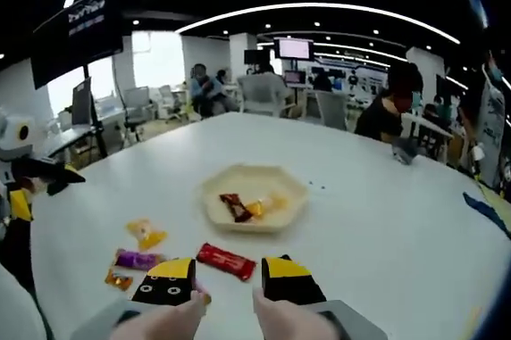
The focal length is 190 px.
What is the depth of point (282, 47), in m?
2.24
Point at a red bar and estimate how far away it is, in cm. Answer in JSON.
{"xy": [226, 261], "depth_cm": 24.5}
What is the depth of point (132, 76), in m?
4.03
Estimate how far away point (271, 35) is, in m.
5.18
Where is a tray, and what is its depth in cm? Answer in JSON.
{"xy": [297, 209], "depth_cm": 31.2}
